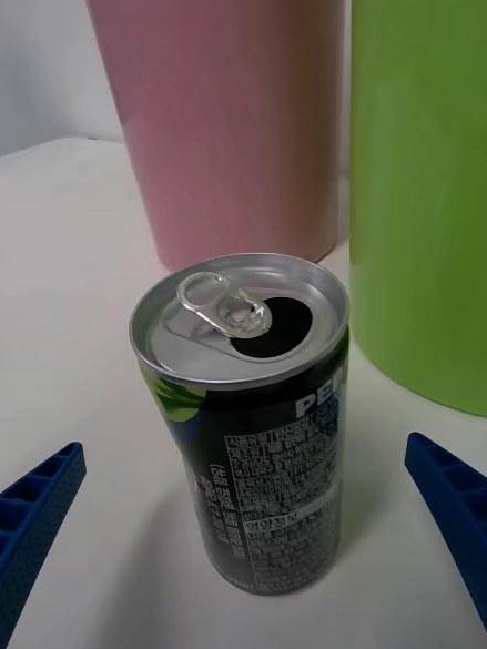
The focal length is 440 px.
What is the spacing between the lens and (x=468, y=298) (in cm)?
16.8

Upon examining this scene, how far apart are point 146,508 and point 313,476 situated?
0.319ft

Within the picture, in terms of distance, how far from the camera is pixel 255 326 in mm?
99

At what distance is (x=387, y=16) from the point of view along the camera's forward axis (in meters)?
0.140

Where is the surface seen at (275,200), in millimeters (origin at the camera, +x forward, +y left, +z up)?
(275, -20, 78)

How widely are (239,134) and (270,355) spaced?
0.638 feet

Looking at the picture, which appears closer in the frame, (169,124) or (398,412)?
(398,412)

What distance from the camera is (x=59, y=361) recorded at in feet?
0.863

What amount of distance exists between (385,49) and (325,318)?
0.108m

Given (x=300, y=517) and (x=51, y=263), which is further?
(x=51, y=263)

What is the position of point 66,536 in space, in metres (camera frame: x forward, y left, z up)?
(0.172, 0.071, -0.085)

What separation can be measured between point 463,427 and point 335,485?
99 mm

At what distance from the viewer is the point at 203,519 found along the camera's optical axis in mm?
127

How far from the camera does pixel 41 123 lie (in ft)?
2.488

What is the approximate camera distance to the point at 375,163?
17.1 cm

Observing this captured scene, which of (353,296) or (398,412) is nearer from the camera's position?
(398,412)

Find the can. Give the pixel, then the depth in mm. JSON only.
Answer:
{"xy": [253, 413], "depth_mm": 89}

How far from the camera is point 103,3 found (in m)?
0.225
